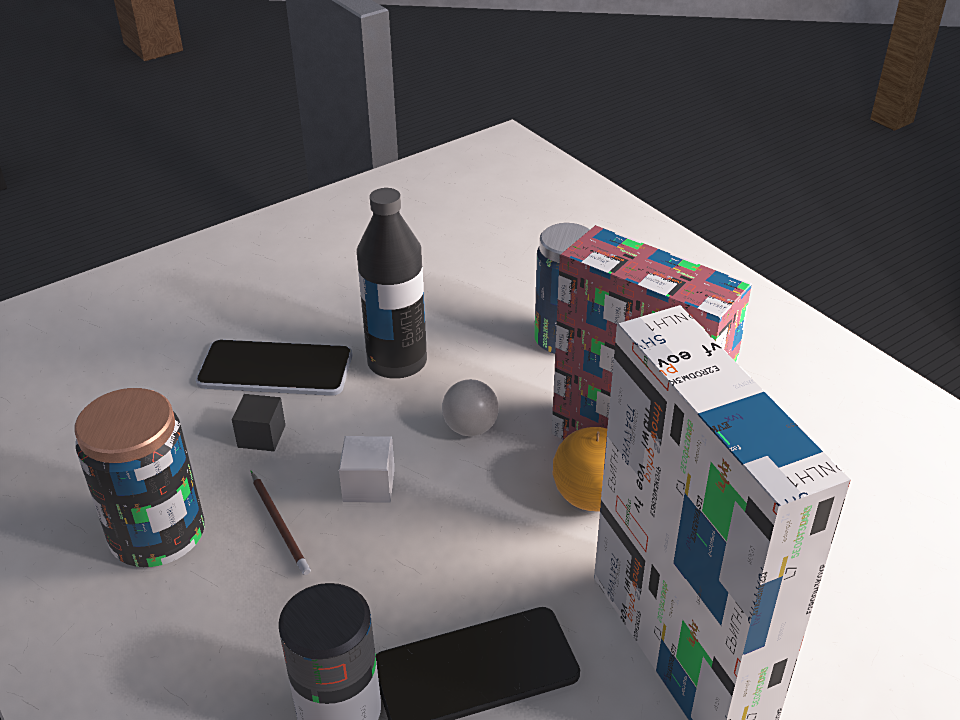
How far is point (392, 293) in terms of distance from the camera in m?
1.100

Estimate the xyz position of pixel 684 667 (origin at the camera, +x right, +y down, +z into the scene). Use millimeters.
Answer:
(156, 234, 836)

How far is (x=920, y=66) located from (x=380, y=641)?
9.708 ft

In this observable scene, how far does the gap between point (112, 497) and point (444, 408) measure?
325mm

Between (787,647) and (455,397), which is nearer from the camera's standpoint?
(787,647)

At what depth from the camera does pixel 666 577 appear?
0.821 m

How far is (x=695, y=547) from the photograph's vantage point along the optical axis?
76.3cm

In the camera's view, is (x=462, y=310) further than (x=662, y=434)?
Yes

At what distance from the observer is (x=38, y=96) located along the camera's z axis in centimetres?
361.6

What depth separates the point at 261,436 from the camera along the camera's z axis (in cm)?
107.8

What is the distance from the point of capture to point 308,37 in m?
2.359

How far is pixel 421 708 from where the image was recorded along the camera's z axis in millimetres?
857

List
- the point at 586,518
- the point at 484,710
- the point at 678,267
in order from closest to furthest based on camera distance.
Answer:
the point at 484,710, the point at 678,267, the point at 586,518

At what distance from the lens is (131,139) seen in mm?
3387

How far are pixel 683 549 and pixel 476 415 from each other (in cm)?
33.2

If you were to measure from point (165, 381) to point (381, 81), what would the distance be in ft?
4.034

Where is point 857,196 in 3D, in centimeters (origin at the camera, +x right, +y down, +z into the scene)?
(106.5, -46.1, 309.7)

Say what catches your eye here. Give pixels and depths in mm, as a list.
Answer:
- block (367, 469): 1007 mm
